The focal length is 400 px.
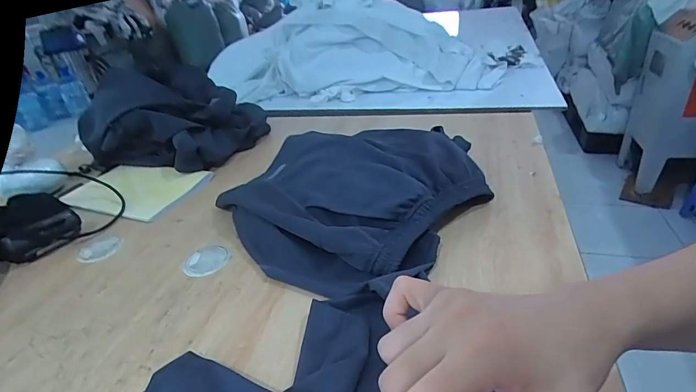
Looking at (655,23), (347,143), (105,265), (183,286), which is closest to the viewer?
(183,286)

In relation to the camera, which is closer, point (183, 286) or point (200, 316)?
point (200, 316)

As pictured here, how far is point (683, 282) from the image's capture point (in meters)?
0.242

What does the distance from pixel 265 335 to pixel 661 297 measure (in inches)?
14.44

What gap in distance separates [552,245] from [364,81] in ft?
2.658

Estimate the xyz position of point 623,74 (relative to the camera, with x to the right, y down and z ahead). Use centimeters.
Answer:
(134.8, -59.3, 194.5)

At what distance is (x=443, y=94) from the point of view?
3.719 feet

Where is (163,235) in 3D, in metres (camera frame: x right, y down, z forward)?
(-0.300, 0.064, 0.647)

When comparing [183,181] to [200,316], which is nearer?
[200,316]

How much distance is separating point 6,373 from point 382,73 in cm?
105.7

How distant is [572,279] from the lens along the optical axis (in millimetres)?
470

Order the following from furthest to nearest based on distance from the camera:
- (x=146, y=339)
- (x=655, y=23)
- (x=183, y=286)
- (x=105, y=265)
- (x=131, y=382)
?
(x=655, y=23) > (x=105, y=265) > (x=183, y=286) > (x=146, y=339) > (x=131, y=382)

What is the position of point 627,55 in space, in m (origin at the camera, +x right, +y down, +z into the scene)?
(1.318, -0.662, 1.875)

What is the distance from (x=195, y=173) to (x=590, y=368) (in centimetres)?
75.7

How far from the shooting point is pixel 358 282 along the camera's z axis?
49.2 centimetres

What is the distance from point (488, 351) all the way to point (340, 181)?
0.442 meters

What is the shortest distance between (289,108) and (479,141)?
59.6 cm

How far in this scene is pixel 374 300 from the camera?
1.490ft

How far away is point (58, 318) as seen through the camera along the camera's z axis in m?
0.503

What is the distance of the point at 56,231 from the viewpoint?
0.628 meters

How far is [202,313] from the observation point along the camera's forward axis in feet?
1.612

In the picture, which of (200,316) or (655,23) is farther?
(655,23)

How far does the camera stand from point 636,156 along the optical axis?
199.8 centimetres
